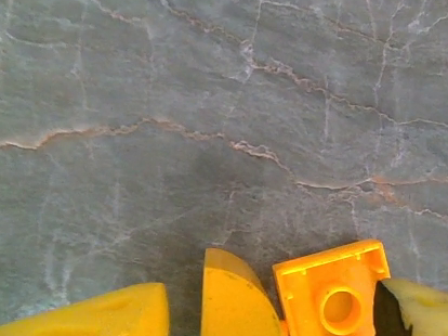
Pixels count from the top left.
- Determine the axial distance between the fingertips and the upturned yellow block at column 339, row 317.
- I'd say 0.018 m.
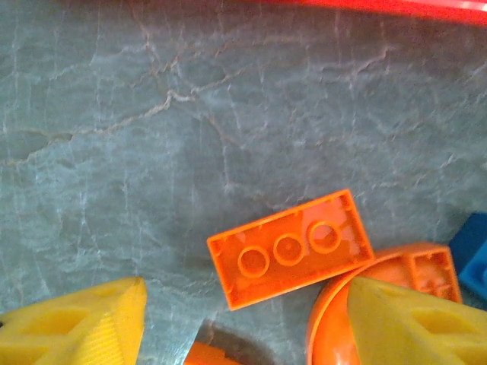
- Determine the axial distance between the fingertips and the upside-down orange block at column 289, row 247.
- I'd say 0.033 m.
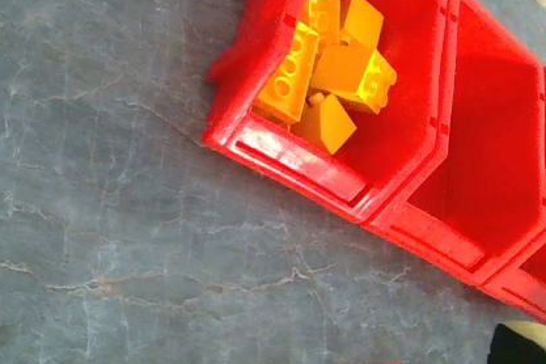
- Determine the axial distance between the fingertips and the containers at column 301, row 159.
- I'd say 0.196 m.
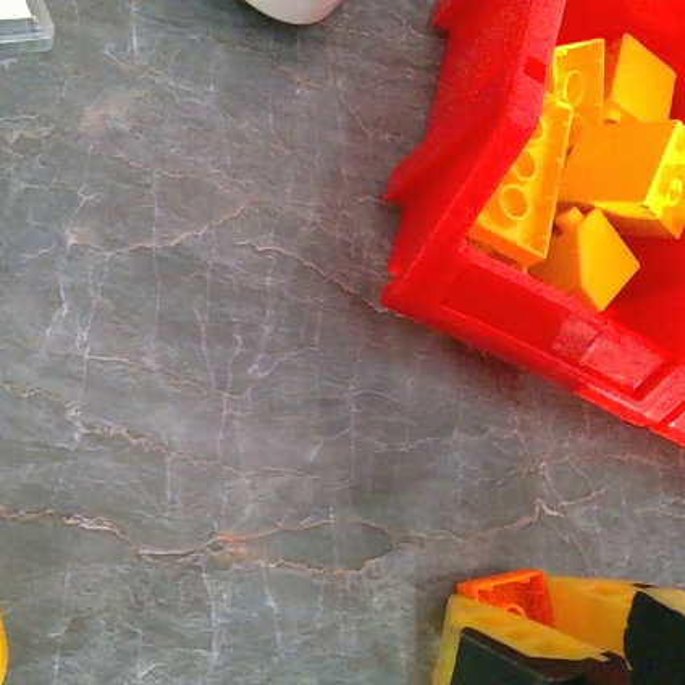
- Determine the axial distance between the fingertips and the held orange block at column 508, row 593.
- I'd say 0.098 m.
